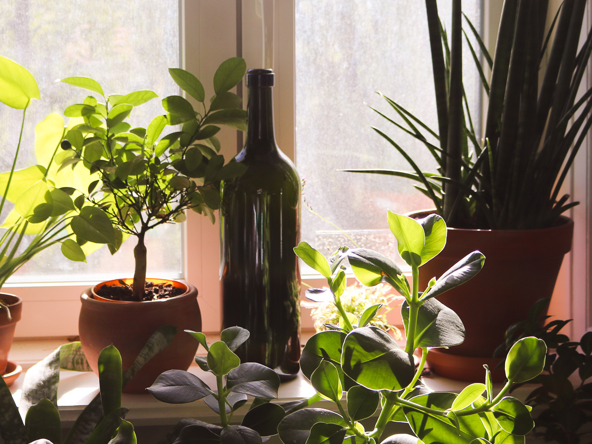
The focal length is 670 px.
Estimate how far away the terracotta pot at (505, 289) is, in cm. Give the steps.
Edges: (495, 230), (496, 382)
Actual size ≈ 22.1 cm
Size in pixels = √((496 - 495)² + (382 - 230)²) = 152 px
Depth = focal length · actual size / size in pixels = 670 · 22.1 / 152 = 97.4 cm
